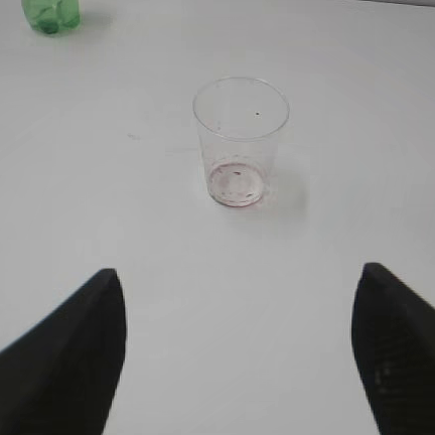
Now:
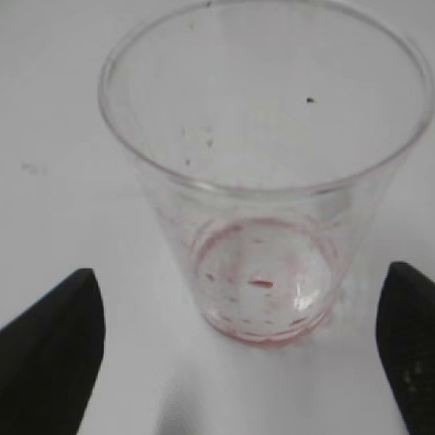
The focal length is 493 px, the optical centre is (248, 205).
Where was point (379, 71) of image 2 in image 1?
[294, 103]
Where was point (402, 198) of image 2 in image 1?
[296, 159]
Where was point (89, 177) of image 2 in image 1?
[160, 145]
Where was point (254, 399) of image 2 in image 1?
[232, 223]
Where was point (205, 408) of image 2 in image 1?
[215, 225]
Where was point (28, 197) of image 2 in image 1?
[135, 152]
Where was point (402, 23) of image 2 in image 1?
[309, 78]
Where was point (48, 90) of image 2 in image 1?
[134, 103]
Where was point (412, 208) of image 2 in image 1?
[299, 163]
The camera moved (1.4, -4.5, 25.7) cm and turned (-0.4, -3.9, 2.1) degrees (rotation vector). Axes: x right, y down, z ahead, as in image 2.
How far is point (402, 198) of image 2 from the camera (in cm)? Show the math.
In image 1: (296, 159)
Lens distortion: small
Corrected for the turn = (296, 159) rotated by (0.4, 3.9, -2.1) degrees = (328, 153)
Disparity in x = 328 - 402 = -74 px
Pixels from centre = 328 - 248 = 80 px
Depth = (focal length * move right - pixels from centre * move ahead) / disparity = (493 * 1.4 - 80 * 25.7) / (-74) = (690.2 - 2056) / (-74) = -1365.8 / (-74) = 18.5 cm
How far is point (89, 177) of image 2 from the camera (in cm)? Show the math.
In image 1: (160, 145)
Lens distortion: small
Corrected for the turn = (160, 145) rotated by (0.4, 3.9, -2.1) degrees = (192, 145)
Disparity in x = 192 - 89 = 103 px
Pixels from centre = 192 - 248 = -56 px
Depth = (focal length * move right - pixels from centre * move ahead) / disparity = (493 * 1.4 - (-56) * 25.7) / 103 = (690.2 - (-1439.2)) / 103 = 2129.4 / 103 = 20.7 cm
